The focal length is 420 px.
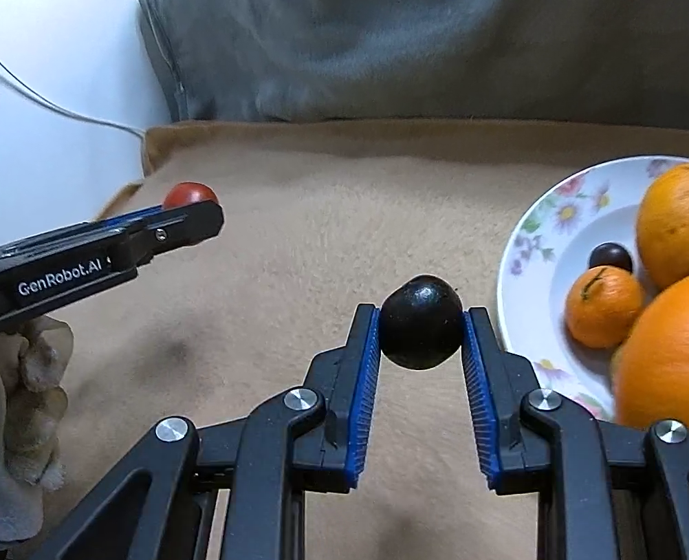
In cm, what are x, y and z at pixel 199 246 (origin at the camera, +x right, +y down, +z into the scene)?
(-11.5, -2.3, 32.2)

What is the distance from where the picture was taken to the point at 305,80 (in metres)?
0.31

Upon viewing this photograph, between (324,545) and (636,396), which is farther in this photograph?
(324,545)

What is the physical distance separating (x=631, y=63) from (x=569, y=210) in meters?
0.11

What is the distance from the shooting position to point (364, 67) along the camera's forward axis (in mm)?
272

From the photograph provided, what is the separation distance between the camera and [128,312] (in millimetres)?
301

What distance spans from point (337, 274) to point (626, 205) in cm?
17.2

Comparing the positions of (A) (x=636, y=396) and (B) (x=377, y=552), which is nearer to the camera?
(A) (x=636, y=396)

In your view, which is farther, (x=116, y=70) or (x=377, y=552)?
(x=116, y=70)

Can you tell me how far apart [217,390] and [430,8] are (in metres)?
0.27

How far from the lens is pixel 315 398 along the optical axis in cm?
8.4

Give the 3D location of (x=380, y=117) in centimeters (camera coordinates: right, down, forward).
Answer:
(2.6, -12.6, 31.4)

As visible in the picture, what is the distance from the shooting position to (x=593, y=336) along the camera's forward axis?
0.504 ft

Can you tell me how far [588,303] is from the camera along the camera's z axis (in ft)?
0.50

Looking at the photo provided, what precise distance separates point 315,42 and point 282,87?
67mm

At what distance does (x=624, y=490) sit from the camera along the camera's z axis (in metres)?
0.06

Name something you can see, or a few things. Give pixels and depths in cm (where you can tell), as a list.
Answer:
- floral plate (541, 217): 19.5 cm
- small dark fruit (612, 256)
- tomato (191, 193): 20.2 cm
- small mandarin (603, 305): 14.8 cm
- dark plum (420, 331): 11.1 cm

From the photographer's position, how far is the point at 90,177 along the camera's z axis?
1.256ft
